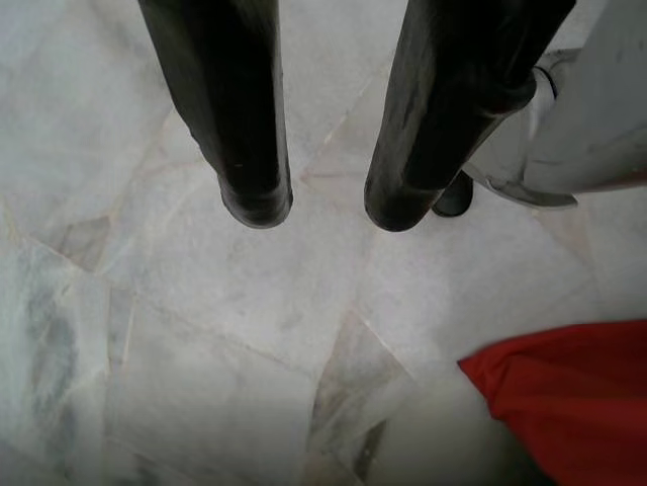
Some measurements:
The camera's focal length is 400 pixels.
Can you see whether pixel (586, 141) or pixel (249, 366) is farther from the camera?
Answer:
pixel (249, 366)
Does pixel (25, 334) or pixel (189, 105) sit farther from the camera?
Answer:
pixel (25, 334)
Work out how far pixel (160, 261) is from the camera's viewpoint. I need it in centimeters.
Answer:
64.3 cm
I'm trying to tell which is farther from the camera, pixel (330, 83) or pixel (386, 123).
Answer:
pixel (330, 83)
